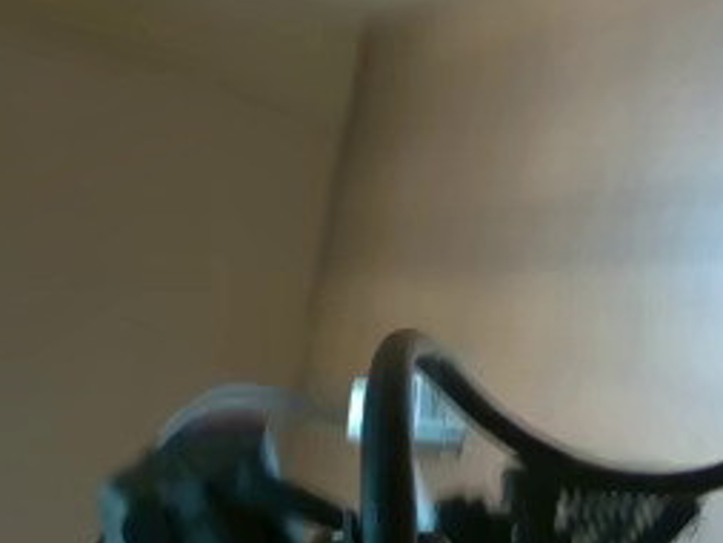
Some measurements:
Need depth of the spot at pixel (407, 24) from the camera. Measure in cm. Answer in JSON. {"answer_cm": 94}
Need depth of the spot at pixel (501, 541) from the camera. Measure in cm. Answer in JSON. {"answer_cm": 35}
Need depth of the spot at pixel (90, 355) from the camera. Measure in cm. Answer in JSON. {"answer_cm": 89}
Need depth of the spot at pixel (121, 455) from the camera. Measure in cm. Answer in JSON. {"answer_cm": 91}
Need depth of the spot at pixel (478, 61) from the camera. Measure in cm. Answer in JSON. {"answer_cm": 82}
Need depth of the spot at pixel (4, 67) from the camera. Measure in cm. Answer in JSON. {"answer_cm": 84}
